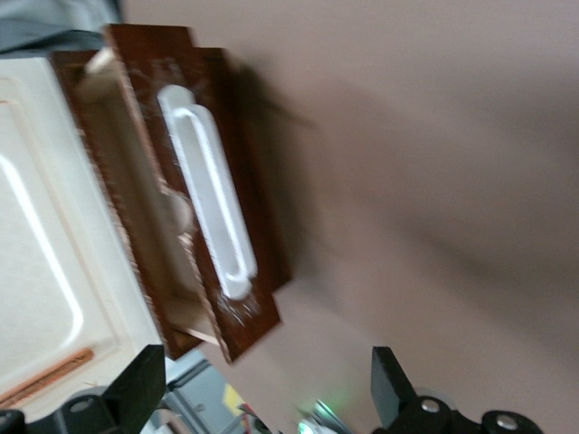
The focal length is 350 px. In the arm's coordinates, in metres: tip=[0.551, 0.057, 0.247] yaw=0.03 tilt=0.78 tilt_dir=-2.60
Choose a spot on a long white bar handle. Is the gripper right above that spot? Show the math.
Long white bar handle: pixel (209, 203)
Going straight down, the gripper lands at: (449, 176)
Gap right in the image ≈ -0.173 m
Gap up in the image ≈ -0.025 m
Image right, in the arm's axes = (cos(yaw), sin(yaw)) = (cos(0.03), sin(0.03)) = (1.000, 0.030)
Image up, in the arm's axes = (-sin(yaw), cos(yaw)) = (-0.030, 1.000)
Move = gap right × image right + gap up × image up = -0.173 × (1.000, 0.030) + (-0.025) × (-0.030, 1.000) = (-0.172, -0.030) m
New position = tip + move = (0.551, 0.057) + (-0.172, -0.030) = (0.379, 0.027) m
Distance to move = √((-0.172)² + (-0.030)²) = 0.175 m
Lined up (within 0.02 m)? 0.175 ≥ 0.02, so no
